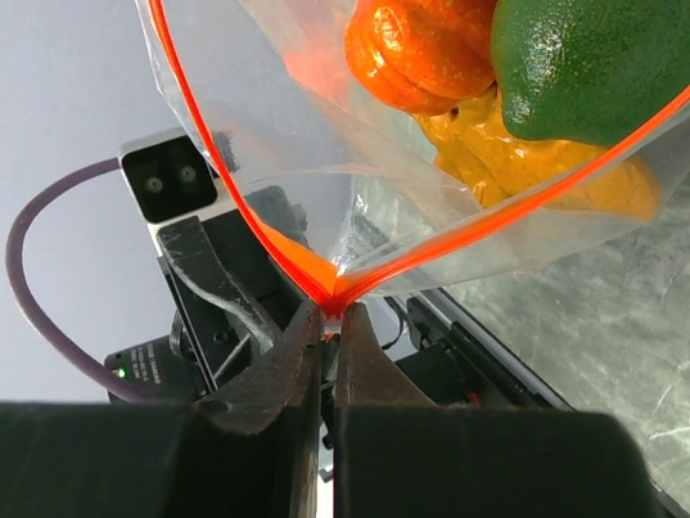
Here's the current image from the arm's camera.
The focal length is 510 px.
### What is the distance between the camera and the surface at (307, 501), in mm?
74 mm

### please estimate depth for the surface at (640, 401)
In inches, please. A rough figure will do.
12 in

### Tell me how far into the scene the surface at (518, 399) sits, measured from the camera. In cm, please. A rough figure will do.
42 cm

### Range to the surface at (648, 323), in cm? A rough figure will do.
28 cm

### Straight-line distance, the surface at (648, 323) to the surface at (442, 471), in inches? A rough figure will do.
12 in

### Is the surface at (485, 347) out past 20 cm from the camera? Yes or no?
Yes

